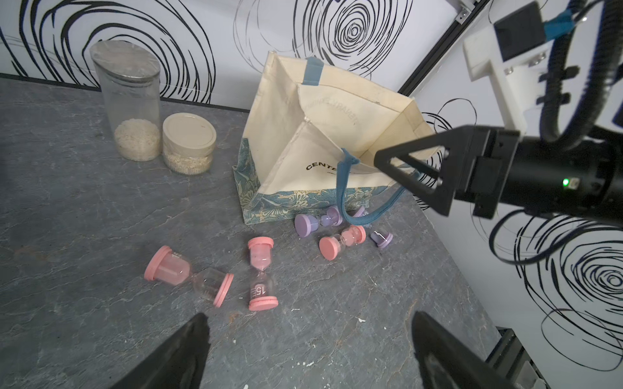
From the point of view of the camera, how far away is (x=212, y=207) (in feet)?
1.28

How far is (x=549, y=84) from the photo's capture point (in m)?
0.17

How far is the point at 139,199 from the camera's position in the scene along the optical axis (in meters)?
0.34

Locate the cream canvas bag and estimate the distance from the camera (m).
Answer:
[337,111], 0.448 m

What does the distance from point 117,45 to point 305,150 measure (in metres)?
0.27

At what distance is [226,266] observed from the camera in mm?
349

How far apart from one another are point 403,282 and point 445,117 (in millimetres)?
511

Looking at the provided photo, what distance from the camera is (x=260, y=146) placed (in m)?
0.35

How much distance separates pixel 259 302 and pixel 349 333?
0.593ft

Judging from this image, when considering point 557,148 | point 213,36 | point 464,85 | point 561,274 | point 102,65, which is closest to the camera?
point 557,148

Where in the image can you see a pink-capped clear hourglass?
(261, 274)

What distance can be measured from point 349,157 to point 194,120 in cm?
28.0

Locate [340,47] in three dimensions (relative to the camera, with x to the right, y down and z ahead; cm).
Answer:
(8.3, -36.9, 57.6)

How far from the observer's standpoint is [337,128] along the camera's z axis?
0.48m

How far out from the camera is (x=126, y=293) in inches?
10.89

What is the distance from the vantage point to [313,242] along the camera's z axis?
17.69 inches

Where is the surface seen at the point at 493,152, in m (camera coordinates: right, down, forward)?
(0.138, -0.031, 0.162)

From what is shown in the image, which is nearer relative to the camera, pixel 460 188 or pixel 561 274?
pixel 460 188

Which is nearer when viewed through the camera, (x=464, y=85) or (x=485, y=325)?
(x=485, y=325)
